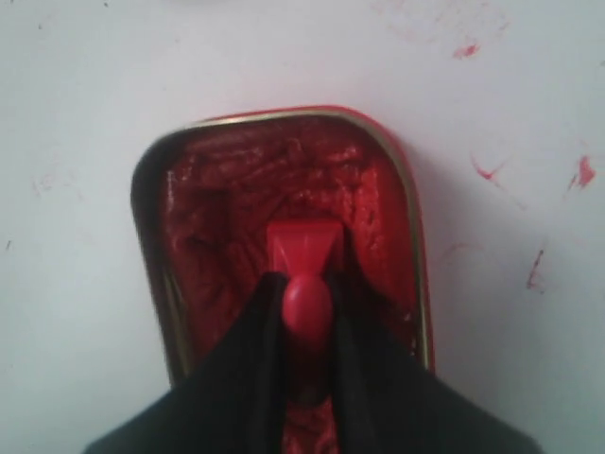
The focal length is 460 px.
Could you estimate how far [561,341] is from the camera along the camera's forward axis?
0.139 metres

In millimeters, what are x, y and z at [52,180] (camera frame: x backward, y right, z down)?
(-183, -97, -11)

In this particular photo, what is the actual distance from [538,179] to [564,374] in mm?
60

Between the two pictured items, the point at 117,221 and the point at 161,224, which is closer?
the point at 161,224

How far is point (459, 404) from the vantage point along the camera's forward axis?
68 mm

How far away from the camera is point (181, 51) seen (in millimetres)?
155

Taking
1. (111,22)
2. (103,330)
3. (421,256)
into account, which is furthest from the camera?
(103,330)

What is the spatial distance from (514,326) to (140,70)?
0.147m

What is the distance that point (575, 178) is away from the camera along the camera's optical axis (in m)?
0.129

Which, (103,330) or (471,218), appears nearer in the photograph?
(471,218)

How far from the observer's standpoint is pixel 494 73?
129mm

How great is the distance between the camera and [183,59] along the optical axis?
15.5cm

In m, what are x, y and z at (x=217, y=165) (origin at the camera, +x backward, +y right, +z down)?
(-0.130, -0.023, -0.012)

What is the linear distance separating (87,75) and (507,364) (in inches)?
6.72

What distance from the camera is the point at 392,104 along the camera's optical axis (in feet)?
0.454

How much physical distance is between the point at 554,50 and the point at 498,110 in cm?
2.0

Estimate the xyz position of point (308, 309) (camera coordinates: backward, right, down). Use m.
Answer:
(-0.099, 0.002, 0.022)

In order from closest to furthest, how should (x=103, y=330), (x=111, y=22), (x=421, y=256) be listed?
(x=421, y=256), (x=111, y=22), (x=103, y=330)

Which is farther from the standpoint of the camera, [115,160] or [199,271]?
[115,160]

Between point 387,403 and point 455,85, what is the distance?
0.313 feet

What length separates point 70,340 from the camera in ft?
0.654

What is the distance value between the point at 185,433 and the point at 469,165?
0.107 metres

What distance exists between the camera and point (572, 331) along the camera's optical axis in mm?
138
